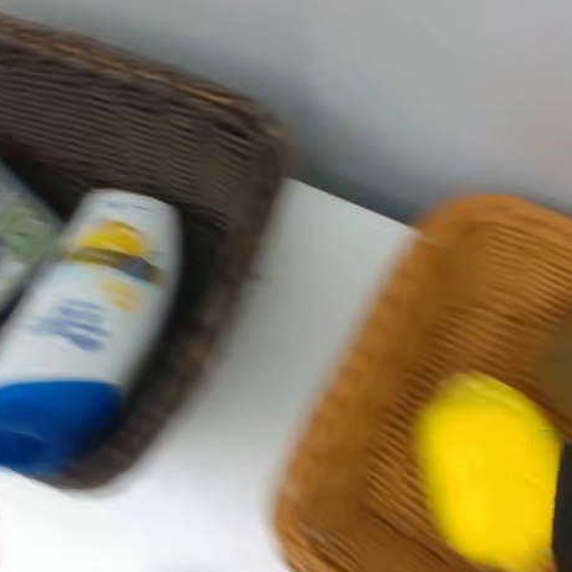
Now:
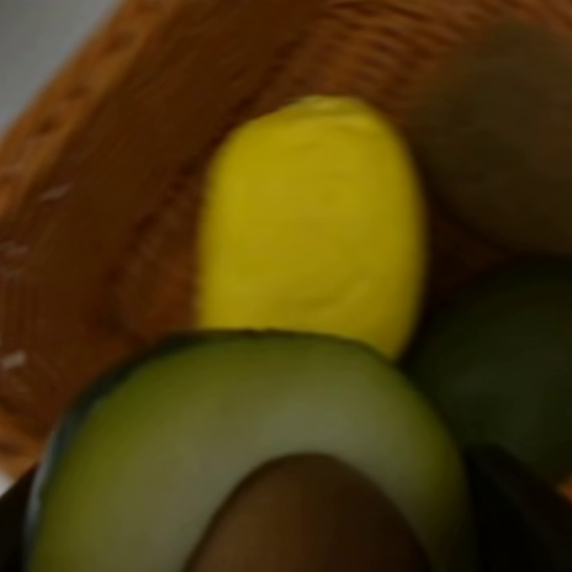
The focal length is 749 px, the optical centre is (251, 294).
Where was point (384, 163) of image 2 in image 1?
[505, 399]
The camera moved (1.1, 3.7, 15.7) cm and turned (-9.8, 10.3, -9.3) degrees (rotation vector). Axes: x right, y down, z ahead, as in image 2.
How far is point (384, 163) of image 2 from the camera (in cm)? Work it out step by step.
In image 1: (505, 399)
Lens distortion: small
Corrected for the turn = (505, 399) rotated by (9.8, -10.3, 9.3) degrees = (351, 296)
Shift in y = 296 - 163 = 133 px
Pixels from centre = 296 - 294 = 2 px
Depth = (focal length · move down - pixels from centre · move ahead) / shift = (749 · 3.7 - 2 · 15.7) / 133 = (2771.3 - 31.4) / 133 = 2739.9 / 133 = 20.6 cm
